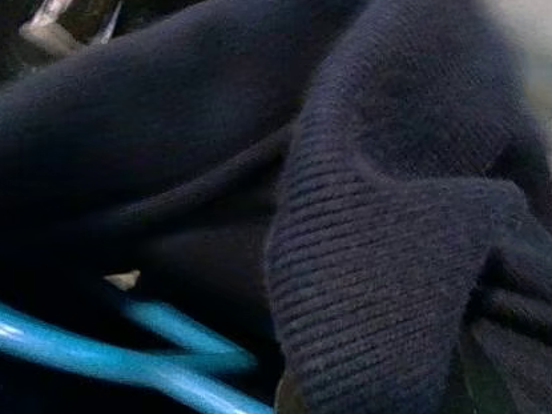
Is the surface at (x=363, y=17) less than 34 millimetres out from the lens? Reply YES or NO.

NO

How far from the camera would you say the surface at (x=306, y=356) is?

Approx. 60 millimetres

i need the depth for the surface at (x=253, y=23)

Approx. 91 millimetres

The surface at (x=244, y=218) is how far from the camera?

Approx. 99 millimetres

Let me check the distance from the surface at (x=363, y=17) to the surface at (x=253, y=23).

Approx. 20 millimetres

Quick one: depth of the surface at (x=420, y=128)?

Approx. 81 millimetres

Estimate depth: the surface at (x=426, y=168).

Approx. 82 millimetres

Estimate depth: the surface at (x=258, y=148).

Approx. 95 millimetres

